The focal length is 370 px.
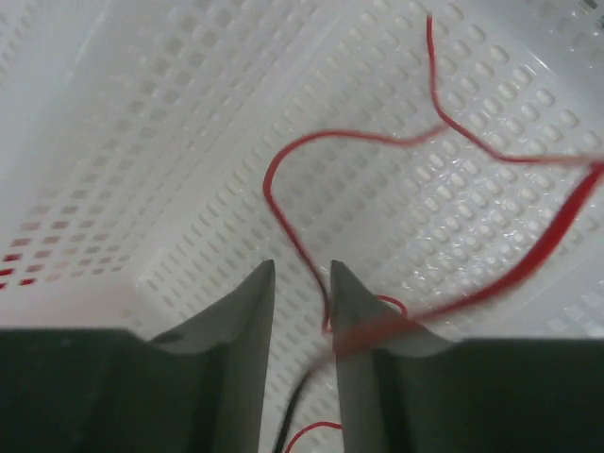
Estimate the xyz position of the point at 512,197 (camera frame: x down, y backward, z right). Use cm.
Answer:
(-1.8, -19.9, 11.4)

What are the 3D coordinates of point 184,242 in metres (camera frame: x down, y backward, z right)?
(0.007, -0.249, -0.080)

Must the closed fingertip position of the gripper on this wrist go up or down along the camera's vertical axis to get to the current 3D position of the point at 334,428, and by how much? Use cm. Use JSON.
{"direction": "down", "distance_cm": 11.8}

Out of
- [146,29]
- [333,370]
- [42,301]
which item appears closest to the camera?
[146,29]

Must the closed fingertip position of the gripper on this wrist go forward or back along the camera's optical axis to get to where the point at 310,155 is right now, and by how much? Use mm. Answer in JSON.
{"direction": "forward", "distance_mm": 70}

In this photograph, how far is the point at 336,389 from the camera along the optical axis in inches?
9.67

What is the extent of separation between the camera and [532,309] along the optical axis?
0.667 ft

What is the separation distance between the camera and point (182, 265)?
0.254m

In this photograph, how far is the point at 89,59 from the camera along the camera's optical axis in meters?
0.137

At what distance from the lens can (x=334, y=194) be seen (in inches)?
8.68

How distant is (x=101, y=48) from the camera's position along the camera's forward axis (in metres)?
0.136

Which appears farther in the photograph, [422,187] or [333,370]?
[333,370]

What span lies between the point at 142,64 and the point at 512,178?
19.0cm

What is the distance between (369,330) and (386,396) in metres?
0.026

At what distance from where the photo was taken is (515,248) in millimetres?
203

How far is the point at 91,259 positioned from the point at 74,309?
0.033 m

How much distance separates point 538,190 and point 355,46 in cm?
12.6

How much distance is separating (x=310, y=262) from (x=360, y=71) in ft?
0.380

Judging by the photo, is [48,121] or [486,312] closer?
[48,121]

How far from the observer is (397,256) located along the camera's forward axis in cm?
21.9

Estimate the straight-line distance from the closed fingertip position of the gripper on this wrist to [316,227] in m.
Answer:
0.081

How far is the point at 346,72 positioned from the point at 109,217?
157 mm

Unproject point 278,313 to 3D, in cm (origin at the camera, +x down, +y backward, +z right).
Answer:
(5.5, -24.5, -1.6)

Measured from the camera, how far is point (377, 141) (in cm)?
20.9

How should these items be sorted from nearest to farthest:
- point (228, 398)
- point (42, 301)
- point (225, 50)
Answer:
point (228, 398)
point (225, 50)
point (42, 301)

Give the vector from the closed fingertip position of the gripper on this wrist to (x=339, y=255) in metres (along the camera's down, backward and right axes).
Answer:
(-0.003, -0.078, 0.024)

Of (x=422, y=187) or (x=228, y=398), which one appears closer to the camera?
(x=228, y=398)
